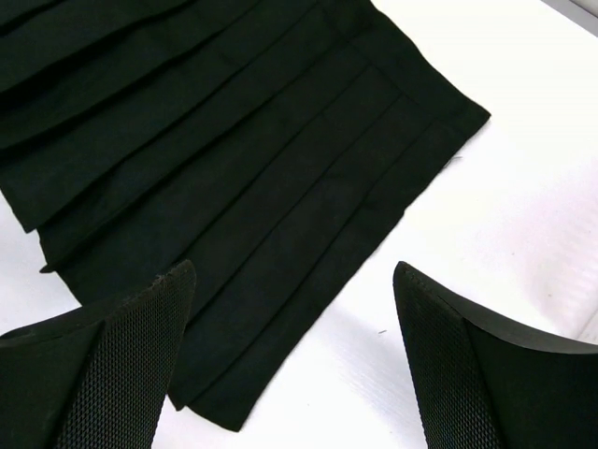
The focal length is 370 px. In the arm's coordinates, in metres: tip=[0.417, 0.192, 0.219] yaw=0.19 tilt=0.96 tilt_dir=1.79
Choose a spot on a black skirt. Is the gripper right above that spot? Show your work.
Black skirt: pixel (258, 149)
Where the gripper would land: (308, 261)
Error right in the image ≈ -0.049 m
Error up in the image ≈ 0.105 m
Image right, in the arm's axes = (cos(yaw), sin(yaw)) = (cos(0.19), sin(0.19)) = (0.982, 0.189)
Image up, in the arm's axes = (-sin(yaw), cos(yaw)) = (-0.189, 0.982)
Move = error right × image right + error up × image up = -0.049 × (0.982, 0.189) + 0.105 × (-0.189, 0.982) = (-0.068, 0.094) m
Goal = tip + move = (0.417, 0.192) + (-0.068, 0.094) = (0.349, 0.286) m
Distance to move = √((-0.068)² + 0.094²) = 0.116 m
Lined up (within 0.02 m)? 0.116 ≥ 0.02, so no
